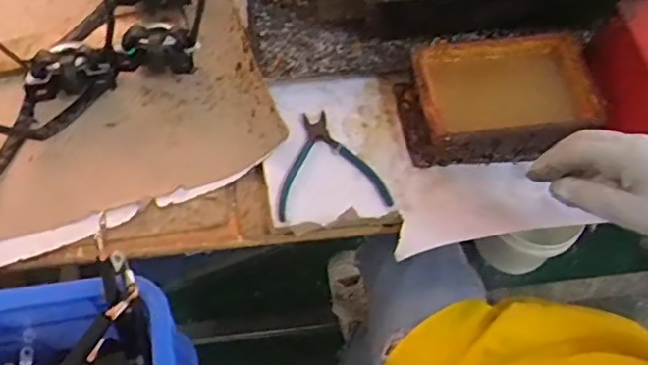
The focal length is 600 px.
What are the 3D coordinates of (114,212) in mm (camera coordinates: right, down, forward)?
(-243, 35, 692)

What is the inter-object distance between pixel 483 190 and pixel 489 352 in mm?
191

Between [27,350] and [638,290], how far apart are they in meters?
1.248

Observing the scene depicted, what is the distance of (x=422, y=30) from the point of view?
786 mm

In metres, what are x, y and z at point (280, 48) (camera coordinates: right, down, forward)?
(-0.057, -0.175, 0.781)

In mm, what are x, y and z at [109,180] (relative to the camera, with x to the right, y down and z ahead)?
(-263, -3, 733)

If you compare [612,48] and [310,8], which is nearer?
[612,48]

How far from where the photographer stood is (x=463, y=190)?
2.286 feet

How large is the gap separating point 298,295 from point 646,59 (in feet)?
3.247

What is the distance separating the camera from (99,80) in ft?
2.419

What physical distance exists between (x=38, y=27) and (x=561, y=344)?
756mm

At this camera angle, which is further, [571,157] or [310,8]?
[310,8]

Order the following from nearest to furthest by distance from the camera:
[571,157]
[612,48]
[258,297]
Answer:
[571,157] → [612,48] → [258,297]

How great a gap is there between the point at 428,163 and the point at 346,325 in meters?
0.638

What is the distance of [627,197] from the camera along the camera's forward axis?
45.0 cm

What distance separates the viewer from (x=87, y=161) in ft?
2.410

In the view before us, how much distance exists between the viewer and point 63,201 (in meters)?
0.729

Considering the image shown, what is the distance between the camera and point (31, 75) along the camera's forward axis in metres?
0.737

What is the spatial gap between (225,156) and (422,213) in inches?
9.74

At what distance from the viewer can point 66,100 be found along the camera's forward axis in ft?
2.417

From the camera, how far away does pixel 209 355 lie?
1.373 metres

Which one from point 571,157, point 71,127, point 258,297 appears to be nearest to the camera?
point 571,157

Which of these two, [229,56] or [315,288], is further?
[315,288]
